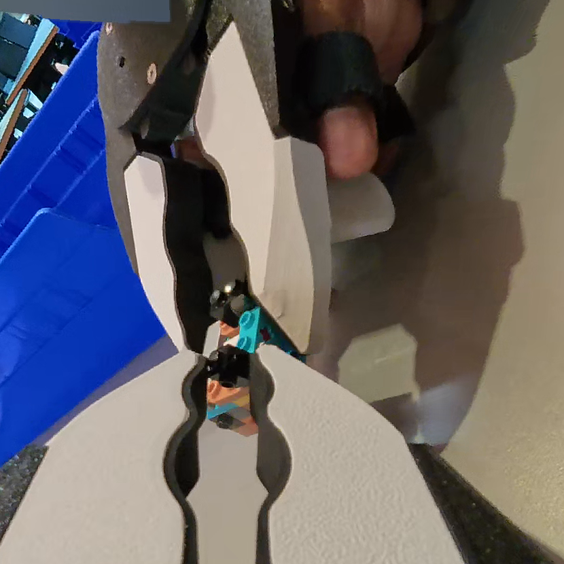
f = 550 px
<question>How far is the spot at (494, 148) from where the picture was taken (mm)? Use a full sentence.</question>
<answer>Seen from the camera, the spot at (494, 148) lies at a depth of 231 millimeters.</answer>
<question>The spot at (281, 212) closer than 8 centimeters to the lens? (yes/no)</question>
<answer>no</answer>
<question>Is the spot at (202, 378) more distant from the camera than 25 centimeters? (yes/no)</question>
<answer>no</answer>
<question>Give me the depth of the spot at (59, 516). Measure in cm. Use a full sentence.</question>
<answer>From where the picture was taken, the spot at (59, 516) is about 7.3 centimeters away.</answer>
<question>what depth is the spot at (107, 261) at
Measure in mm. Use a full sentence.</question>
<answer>The distance between the lens and the spot at (107, 261) is 284 millimeters.</answer>
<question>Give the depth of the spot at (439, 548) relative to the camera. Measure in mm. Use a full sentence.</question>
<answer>From where the picture was taken, the spot at (439, 548) is about 73 millimeters away.</answer>
